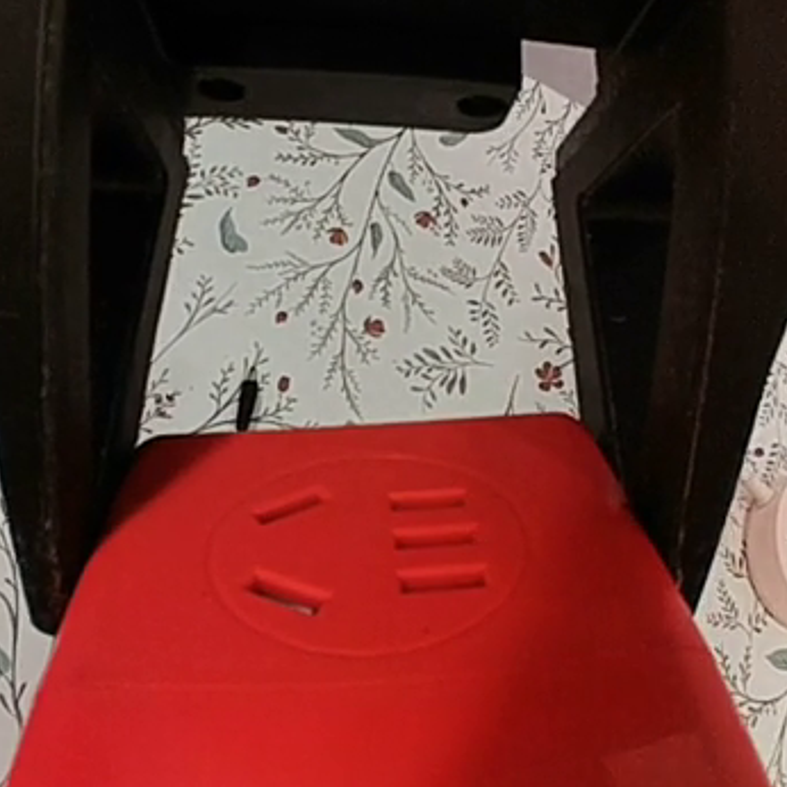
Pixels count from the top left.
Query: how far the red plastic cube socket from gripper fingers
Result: 0.044 m
